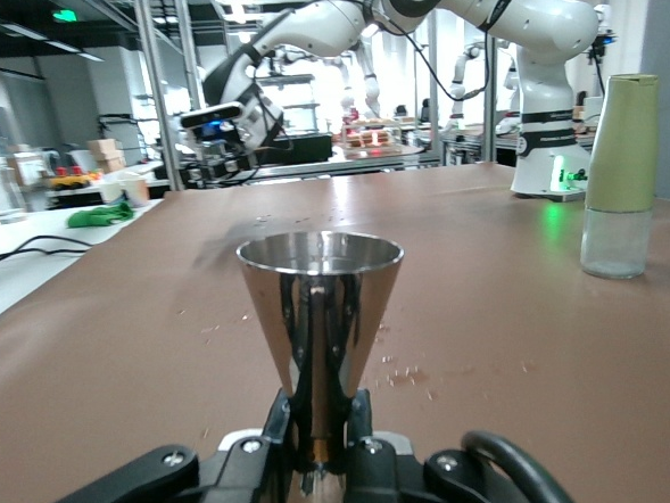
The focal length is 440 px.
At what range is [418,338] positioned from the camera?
43.4 cm

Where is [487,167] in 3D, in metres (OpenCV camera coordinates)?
(0.534, -0.292, 1.528)

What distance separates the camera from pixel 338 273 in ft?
0.35

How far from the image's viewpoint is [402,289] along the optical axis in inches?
21.96

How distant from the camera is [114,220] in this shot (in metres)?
1.21

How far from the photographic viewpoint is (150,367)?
42.8 cm

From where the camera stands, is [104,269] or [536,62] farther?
[536,62]

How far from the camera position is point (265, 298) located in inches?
4.45

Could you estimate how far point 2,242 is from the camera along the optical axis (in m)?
1.10

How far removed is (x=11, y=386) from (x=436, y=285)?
463 millimetres

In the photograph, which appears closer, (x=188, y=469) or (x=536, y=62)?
(x=188, y=469)

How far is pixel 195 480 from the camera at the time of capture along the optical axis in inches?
4.39

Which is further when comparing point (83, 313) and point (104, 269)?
point (104, 269)

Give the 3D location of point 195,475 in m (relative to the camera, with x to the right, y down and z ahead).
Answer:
(-0.035, 0.056, 0.110)

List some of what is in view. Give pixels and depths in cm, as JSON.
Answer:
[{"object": "jigger", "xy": [317, 303], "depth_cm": 10.7}]

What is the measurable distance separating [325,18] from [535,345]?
0.72 meters

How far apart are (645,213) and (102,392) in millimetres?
607

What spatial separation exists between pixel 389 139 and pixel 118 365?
225.9cm
